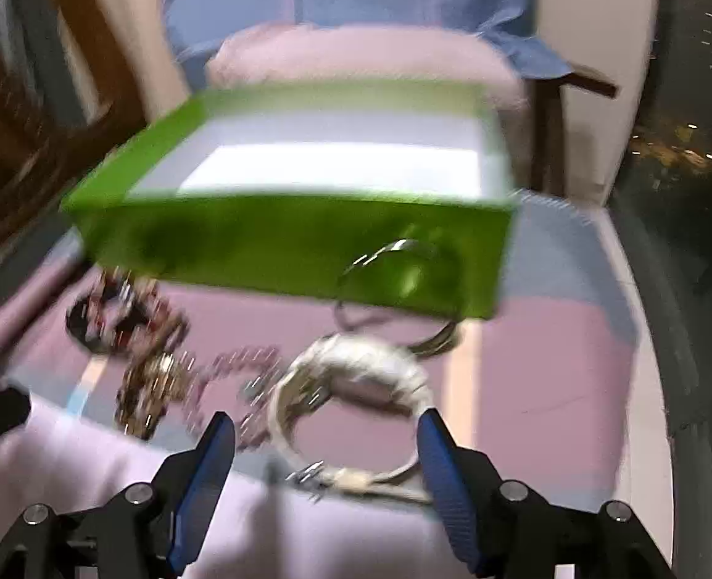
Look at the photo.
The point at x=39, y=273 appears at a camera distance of 219mm.
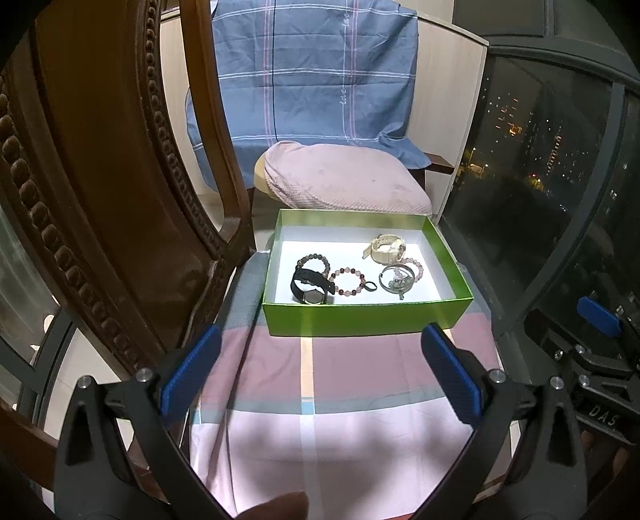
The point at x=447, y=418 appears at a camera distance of 223mm.
